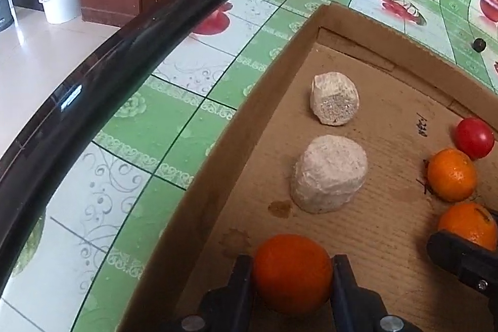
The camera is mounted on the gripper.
Prompt: Give the depth of the shallow cardboard tray relative to the camera.
A. 42 cm
B. 21 cm
Response: B.

Prompt: Give the depth of the orange relative to the camera.
A. 5 cm
B. 10 cm
C. 2 cm
D. 1 cm
Response: B.

Prompt: is the orange over 5.7 cm wide
A. No
B. Yes
Response: A.

